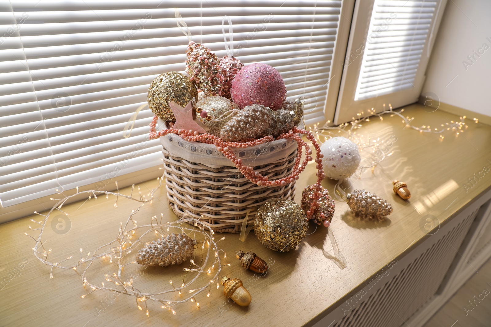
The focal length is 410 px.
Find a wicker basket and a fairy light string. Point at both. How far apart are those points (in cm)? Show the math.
Wicker basket: at (223, 181), depth ≈ 62.3 cm
Fairy light string: at (130, 248), depth ≈ 65.5 cm
Difference in the image plane ≈ 18.7 cm
Depth difference = 65.5 - 62.3 = 3.2 cm
Total distance = sqrt(difference in the image plane^2 + depth difference^2) = sqrt(18.7^2 + 3.2^2) = 19.0 cm
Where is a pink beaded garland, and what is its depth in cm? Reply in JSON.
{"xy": [255, 142], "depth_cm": 59.2}
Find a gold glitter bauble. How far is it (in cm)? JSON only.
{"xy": [280, 224], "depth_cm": 59.9}
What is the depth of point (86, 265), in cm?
62.5
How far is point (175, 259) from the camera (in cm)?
61.2
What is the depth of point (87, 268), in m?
0.61
